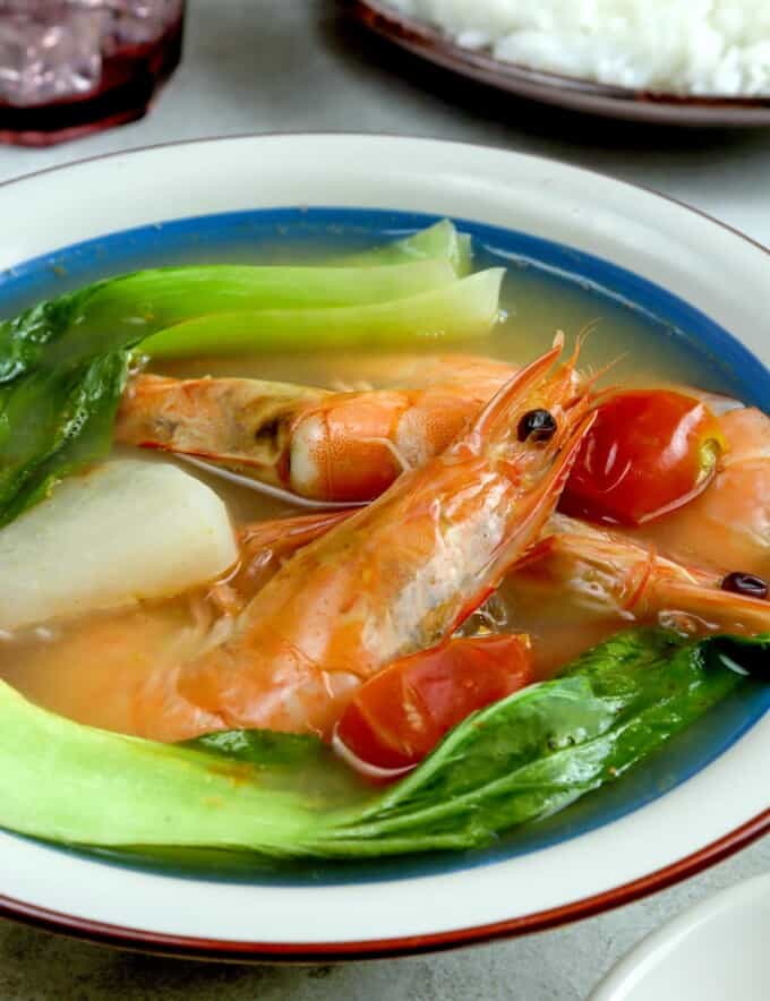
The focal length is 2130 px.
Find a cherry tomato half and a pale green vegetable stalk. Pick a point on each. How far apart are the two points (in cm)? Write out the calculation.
Cherry tomato half: at (429, 696), depth ≈ 37.6 cm
Pale green vegetable stalk: at (341, 323), depth ≈ 47.9 cm
Gap across the image ≈ 7.7 cm
Depth gap = 47.9 - 37.6 = 10.3 cm
Straight-line distance = sqrt(gap across the image^2 + depth gap^2) = sqrt(7.7^2 + 10.3^2) = 12.9 cm
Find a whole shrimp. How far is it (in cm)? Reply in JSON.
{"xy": [384, 575], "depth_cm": 39.2}
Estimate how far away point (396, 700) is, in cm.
37.5
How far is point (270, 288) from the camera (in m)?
0.487
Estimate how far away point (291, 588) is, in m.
0.393
